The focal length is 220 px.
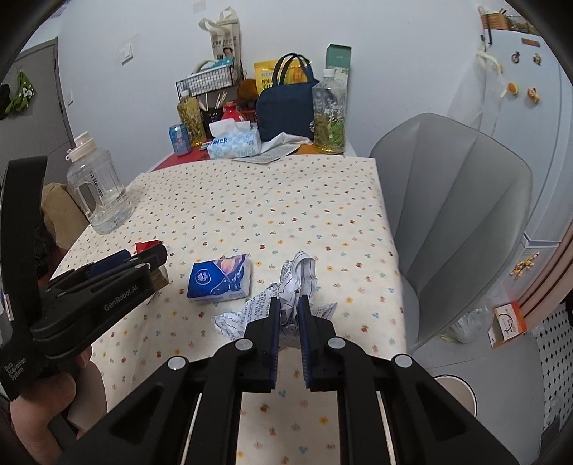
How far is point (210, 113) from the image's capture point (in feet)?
2.352

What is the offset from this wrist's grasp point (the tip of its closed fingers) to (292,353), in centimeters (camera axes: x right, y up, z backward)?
(0.5, -6.8, -6.6)

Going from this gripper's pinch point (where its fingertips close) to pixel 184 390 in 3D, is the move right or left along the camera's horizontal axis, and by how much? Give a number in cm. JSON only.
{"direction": "left", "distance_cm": 3.4}

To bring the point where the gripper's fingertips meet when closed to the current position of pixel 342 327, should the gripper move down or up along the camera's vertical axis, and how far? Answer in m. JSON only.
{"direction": "down", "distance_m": 0.047}

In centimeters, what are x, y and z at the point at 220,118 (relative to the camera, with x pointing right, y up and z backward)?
(-25.9, 50.4, -74.2)

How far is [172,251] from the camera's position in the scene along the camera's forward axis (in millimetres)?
312

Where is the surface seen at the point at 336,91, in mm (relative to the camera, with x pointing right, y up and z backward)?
(121, 373, -428)

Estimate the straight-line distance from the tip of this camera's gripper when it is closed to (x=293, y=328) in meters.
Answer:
0.014

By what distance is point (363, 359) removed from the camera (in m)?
0.065

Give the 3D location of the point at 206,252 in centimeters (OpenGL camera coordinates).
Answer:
(-11.5, -1.0, -30.2)

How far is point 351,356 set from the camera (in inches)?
2.63

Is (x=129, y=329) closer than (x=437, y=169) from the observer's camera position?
Yes

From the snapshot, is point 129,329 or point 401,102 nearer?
point 129,329

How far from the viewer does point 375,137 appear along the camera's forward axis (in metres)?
0.863

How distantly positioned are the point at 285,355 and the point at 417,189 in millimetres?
535

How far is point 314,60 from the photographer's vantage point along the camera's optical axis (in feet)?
2.146

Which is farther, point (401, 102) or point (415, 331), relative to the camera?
point (401, 102)

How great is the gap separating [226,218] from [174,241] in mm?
95

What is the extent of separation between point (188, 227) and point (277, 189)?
17.9cm

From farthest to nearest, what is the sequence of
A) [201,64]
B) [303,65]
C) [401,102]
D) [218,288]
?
[401,102]
[201,64]
[303,65]
[218,288]

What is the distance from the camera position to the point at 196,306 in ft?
0.787

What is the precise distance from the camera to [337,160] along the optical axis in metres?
0.488

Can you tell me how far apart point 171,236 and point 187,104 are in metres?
0.603

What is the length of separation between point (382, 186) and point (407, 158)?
112 millimetres

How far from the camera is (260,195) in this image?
1.316 feet

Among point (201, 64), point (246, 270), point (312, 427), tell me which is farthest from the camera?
point (201, 64)

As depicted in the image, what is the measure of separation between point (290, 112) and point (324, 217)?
400 mm
